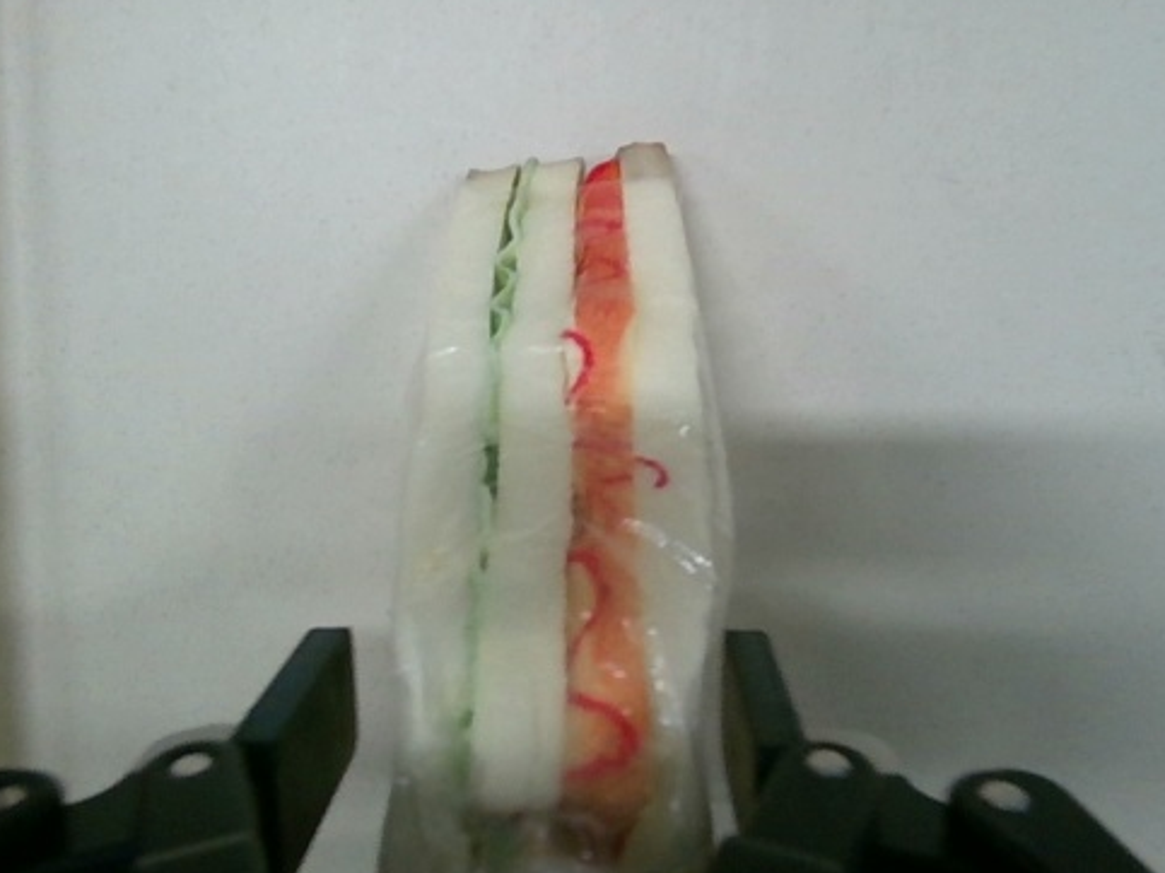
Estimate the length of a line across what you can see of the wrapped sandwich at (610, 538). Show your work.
Physical span ≈ 5.3 cm
Edge pixels: (398, 533), (733, 541)
Span in pixels = √((733 − 398)² + (541 − 533)²) = 335 px
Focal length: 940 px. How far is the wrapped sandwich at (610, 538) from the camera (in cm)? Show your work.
Depth = focal length × physical span / span in pixels = 940 × 5.3 / 335 = 14.9 cm
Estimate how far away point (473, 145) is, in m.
0.213
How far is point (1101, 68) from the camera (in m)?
0.211
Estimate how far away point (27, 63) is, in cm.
21.2
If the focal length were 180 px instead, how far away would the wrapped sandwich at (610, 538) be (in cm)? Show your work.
Depth = focal length × physical span / span in pixels = 180 × 5.3 / 335 = 2.8 cm
